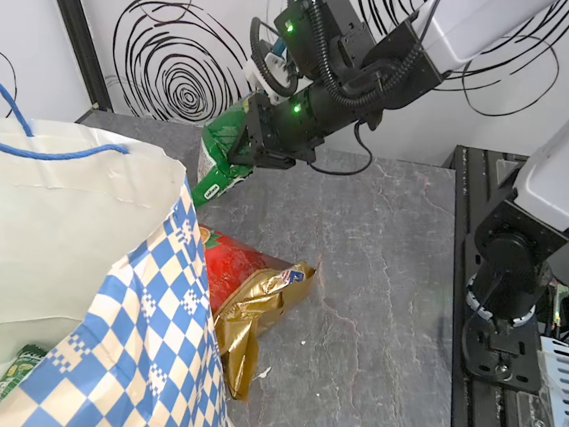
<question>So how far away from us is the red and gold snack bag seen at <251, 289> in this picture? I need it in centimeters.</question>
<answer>43.0cm or so.</answer>
